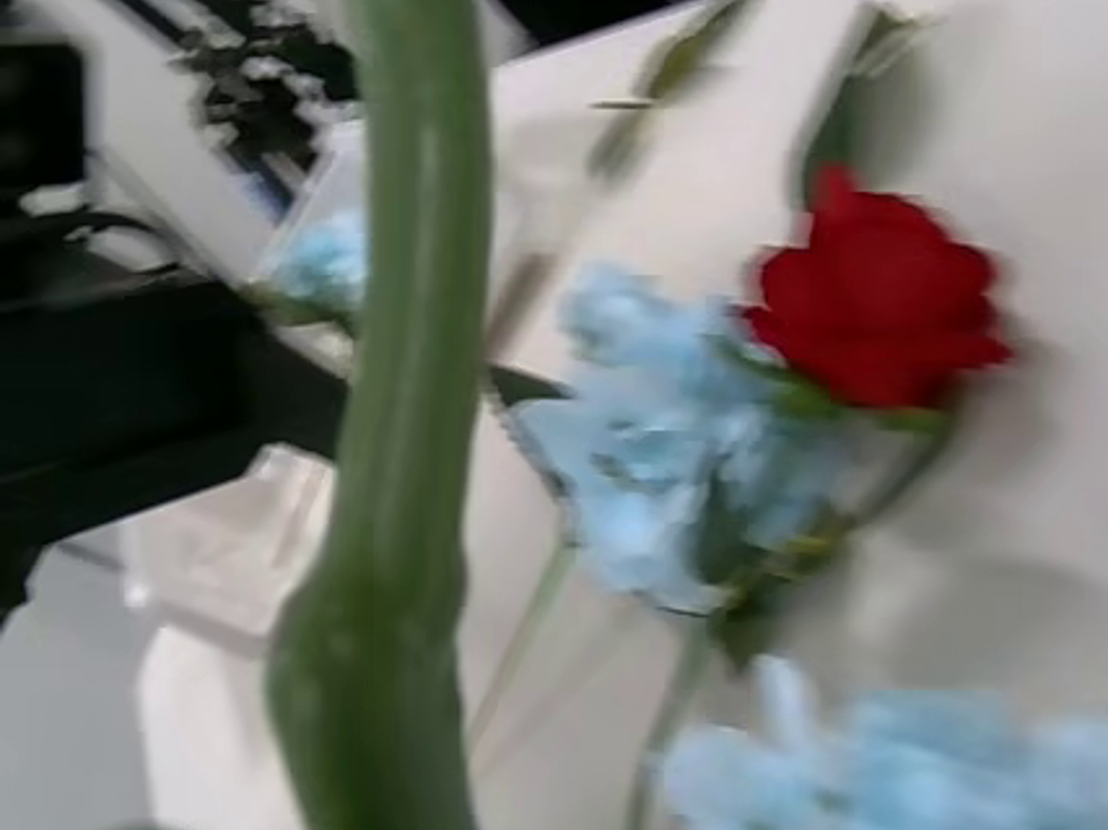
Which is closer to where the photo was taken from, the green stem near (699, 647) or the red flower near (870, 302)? The closer one is the red flower.
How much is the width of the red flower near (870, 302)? About 2.8 inches across.
